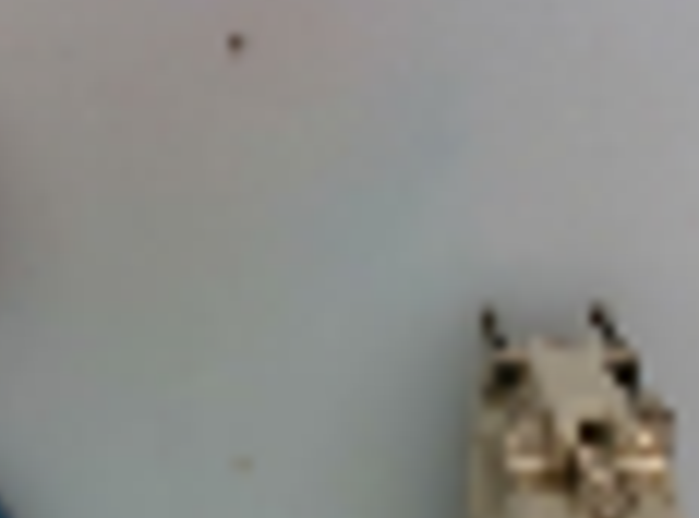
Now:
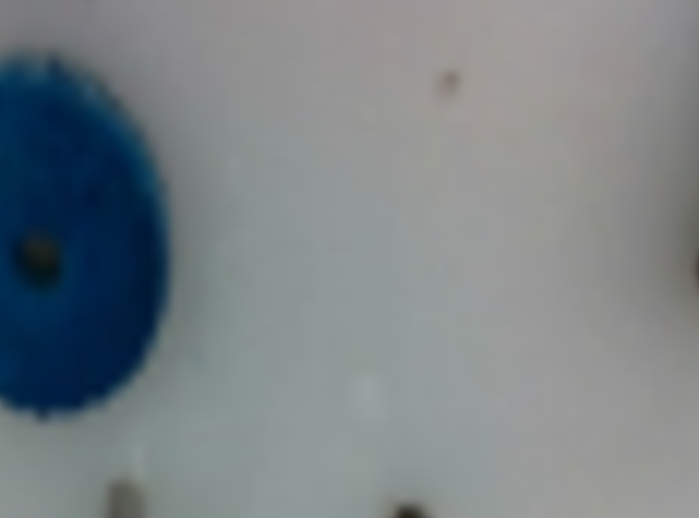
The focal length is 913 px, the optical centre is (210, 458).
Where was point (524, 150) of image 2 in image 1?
out of view
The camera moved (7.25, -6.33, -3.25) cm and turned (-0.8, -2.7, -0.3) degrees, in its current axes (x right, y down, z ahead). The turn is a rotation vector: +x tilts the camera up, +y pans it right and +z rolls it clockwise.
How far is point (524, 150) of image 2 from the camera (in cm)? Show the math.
In image 1: out of view, so can't triangulate
Estimated depth ≈ 25.3 cm
